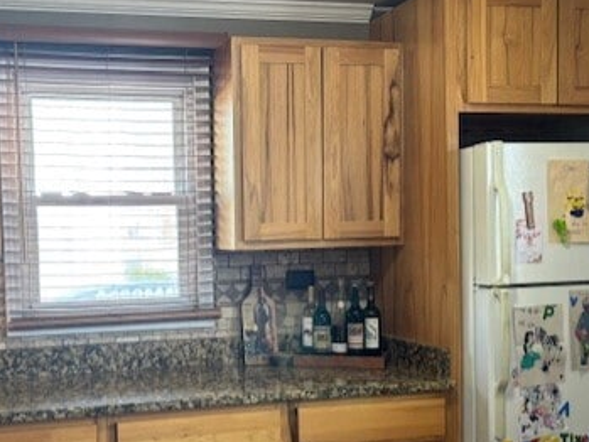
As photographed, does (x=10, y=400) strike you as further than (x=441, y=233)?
No

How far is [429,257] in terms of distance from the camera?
2971 millimetres

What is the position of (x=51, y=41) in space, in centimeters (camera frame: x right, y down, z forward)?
(-87, -64, 289)

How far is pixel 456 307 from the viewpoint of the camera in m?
2.83

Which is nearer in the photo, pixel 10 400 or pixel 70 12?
pixel 10 400

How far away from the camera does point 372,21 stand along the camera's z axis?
3377mm

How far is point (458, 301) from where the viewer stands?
111 inches

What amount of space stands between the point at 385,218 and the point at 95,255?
3.58ft

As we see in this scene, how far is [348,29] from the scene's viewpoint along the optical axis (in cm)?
335

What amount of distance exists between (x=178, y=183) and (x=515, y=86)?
125cm

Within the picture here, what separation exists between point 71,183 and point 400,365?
142 cm

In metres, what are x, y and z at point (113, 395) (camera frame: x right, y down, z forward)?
(-0.58, 0.56, 2.54)

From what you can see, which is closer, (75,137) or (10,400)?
(10,400)

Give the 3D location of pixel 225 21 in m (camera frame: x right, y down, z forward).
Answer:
(-0.27, -0.76, 3.18)

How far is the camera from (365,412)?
9.00 ft

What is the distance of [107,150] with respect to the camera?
9.86 ft

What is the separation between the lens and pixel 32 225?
2.88 metres

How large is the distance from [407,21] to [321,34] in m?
0.36

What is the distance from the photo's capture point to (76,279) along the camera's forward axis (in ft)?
9.67

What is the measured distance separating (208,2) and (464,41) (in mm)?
947

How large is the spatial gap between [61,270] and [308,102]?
1.09 metres
